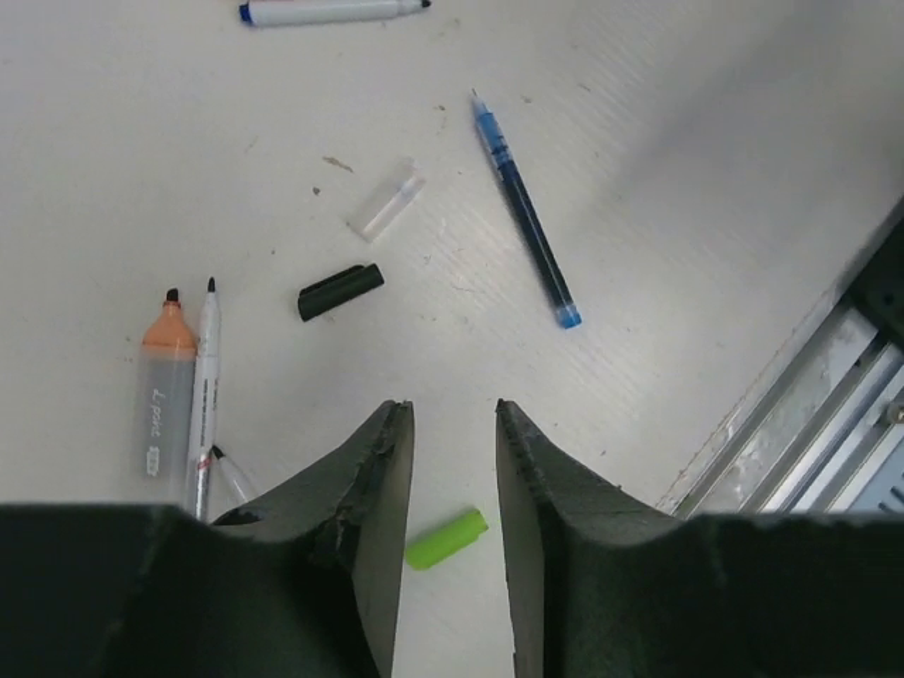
(1) The white pen at (202, 431) vs. the black cap at (341, 288): which is farther from the gripper fingertips?
Solution: white pen
(2) Hey, can you tell whether the blue pen at (526, 215) is left or right of the gripper in this picture?
Solution: right
(3) To drag the light green pen cap at (434, 547) across to the white pen at (202, 431), does it go up or down in the image?
Solution: up
(4) To head to the blue pen at (526, 215), should the white pen at (202, 431) move down or up in the image?
Solution: up
(5) To place the light green pen cap at (434, 547) at the white pen at (202, 431), which direction across the image would it travel, left or right?
Solution: left
(6) Picture the gripper moving 210 mm forward the way it points: would its fingertips end up past the blue pen at (526, 215)?
Solution: yes
